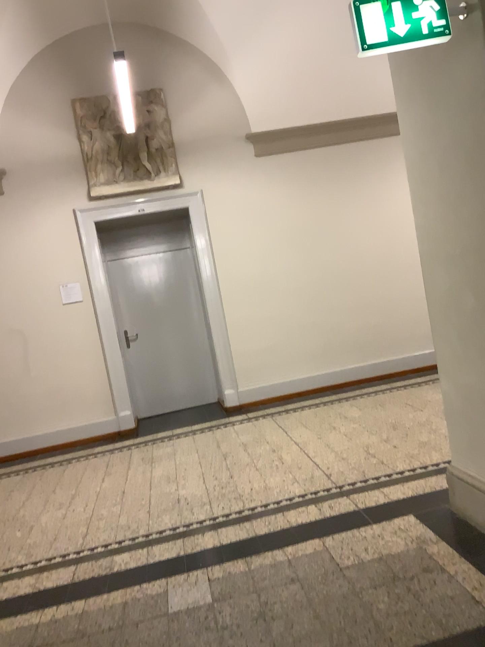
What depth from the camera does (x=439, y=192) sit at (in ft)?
8.00

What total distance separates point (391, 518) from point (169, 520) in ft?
4.41

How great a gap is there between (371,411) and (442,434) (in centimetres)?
96

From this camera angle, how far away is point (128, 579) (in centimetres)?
271

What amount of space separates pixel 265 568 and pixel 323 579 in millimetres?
305

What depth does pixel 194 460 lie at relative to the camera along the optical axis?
4.45 m

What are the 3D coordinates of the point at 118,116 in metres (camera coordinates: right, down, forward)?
(-0.98, -1.59, 4.29)

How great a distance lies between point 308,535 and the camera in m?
2.81

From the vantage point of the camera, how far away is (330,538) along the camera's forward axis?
2.74 meters

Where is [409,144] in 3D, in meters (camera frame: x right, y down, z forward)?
(0.82, -0.84, 2.62)

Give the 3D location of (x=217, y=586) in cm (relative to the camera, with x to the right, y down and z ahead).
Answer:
(-11, 125, 249)

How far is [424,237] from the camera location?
260 centimetres

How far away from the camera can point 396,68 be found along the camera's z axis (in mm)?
2572

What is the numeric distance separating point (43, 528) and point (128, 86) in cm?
324

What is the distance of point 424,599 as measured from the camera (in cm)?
213

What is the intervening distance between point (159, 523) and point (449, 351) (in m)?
2.00

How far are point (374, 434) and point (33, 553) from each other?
258 centimetres

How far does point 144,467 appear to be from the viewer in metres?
4.50
